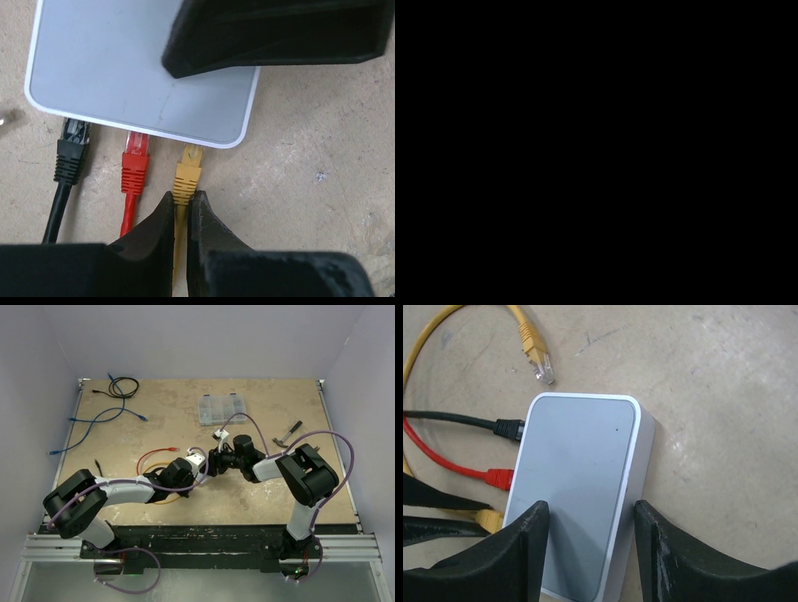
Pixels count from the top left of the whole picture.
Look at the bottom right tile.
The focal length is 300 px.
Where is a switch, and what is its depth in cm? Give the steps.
Location: (578, 464)
Opposite edges: (553, 597), (596, 394)
Span in pixels = √((596 − 553)² + (597 − 394)²) = 208 px
Physical span ≈ 10.2 cm
Depth = focal length × physical span / span in pixels = 300 × 10.2 / 208 = 14.7 cm
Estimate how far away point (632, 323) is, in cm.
17.2
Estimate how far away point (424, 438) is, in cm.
25.6
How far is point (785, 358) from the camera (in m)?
0.13
